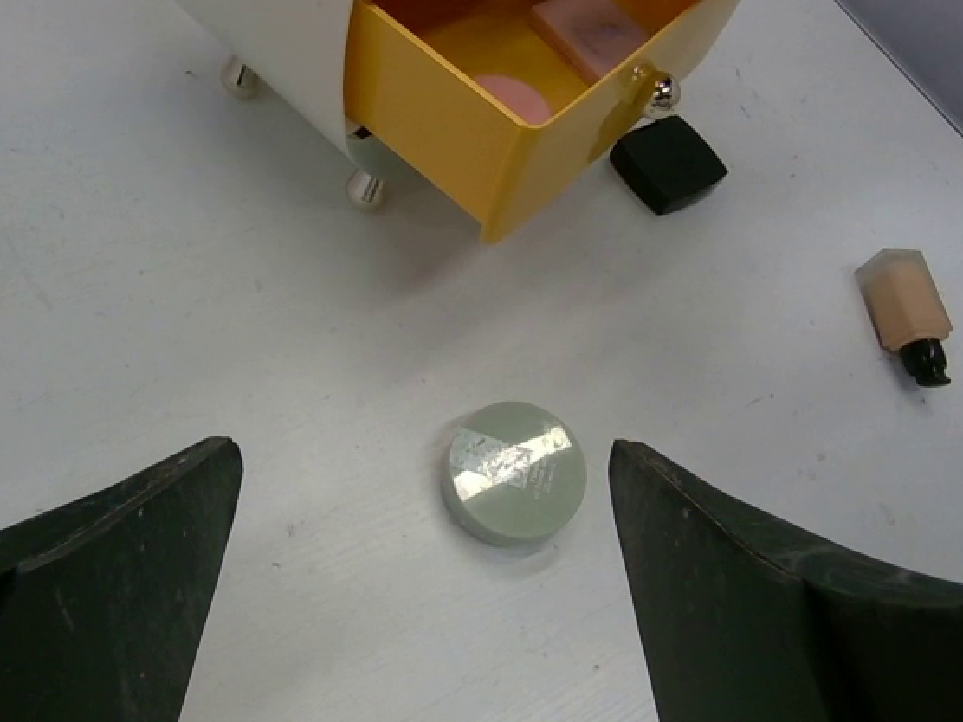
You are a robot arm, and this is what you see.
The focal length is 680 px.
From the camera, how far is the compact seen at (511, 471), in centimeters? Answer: 36.2 centimeters.
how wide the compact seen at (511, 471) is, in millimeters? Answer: 77 millimeters.
